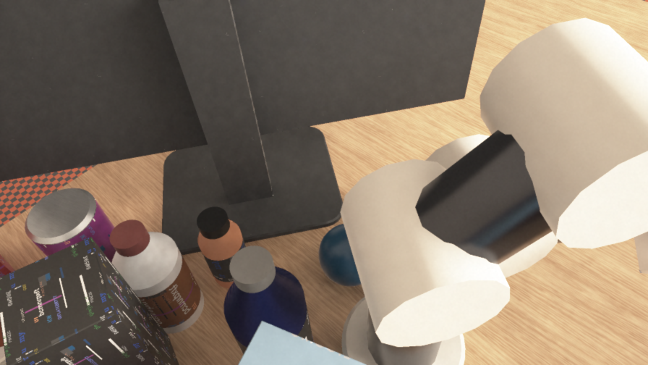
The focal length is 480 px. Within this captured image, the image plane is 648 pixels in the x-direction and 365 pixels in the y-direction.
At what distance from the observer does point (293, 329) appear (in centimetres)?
36.5

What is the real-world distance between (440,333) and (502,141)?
13.6 cm

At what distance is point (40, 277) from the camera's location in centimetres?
33.7

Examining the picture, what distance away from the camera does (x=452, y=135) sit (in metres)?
0.662

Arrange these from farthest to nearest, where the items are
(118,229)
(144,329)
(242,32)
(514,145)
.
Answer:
1. (242,32)
2. (118,229)
3. (144,329)
4. (514,145)

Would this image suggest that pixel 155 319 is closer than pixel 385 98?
Yes

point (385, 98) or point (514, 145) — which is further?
point (385, 98)

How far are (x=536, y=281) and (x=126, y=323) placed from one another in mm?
408

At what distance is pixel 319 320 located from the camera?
0.503 metres

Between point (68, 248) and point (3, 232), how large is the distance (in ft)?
1.077

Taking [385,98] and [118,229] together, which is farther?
[385,98]

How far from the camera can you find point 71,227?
446 millimetres

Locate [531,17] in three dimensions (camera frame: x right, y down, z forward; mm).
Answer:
(356, -284, 829)

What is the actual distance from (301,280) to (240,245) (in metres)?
0.086

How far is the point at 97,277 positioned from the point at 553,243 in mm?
347

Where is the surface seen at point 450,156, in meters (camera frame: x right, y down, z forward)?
(0.107, -0.022, 0.407)

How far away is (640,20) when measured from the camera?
0.804 meters

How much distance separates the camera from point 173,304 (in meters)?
0.464

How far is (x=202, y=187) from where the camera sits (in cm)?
61.5

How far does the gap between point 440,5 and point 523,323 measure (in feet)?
1.075

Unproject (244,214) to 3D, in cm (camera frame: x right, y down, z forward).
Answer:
(-9.7, 3.8, 58.4)

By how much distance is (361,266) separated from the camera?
315 mm

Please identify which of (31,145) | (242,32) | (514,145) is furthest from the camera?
(31,145)
